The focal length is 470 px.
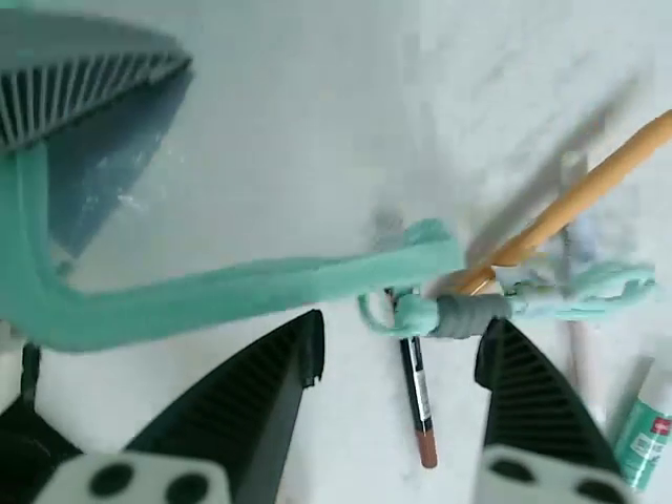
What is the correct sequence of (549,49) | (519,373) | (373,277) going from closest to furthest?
(519,373) → (373,277) → (549,49)

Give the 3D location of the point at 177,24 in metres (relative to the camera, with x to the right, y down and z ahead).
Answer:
(-0.071, -0.096, 0.200)

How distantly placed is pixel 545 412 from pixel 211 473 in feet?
0.21

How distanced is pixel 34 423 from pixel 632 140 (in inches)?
13.08

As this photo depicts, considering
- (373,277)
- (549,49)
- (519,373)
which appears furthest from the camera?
(549,49)

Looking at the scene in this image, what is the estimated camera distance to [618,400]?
0.26 metres

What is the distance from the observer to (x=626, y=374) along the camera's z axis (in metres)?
0.26

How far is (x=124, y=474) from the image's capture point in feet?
0.24

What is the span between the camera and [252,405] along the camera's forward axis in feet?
0.31

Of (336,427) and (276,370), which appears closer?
(276,370)

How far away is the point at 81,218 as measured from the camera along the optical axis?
228mm

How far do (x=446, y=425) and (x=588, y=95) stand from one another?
0.602 feet

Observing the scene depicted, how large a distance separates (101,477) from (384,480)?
0.24 metres

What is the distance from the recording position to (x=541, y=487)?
0.07m

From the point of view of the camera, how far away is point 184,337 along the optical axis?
0.25 m

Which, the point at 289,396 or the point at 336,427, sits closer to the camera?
the point at 289,396

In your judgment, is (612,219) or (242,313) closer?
(242,313)

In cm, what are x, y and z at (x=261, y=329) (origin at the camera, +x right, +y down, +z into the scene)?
(-4.4, 4.0, 24.8)

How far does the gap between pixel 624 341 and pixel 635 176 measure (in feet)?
0.29

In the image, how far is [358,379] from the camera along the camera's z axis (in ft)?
0.84

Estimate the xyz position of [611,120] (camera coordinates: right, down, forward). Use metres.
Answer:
(0.119, -0.059, 0.213)

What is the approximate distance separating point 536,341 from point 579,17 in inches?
6.07

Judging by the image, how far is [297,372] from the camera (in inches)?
4.63
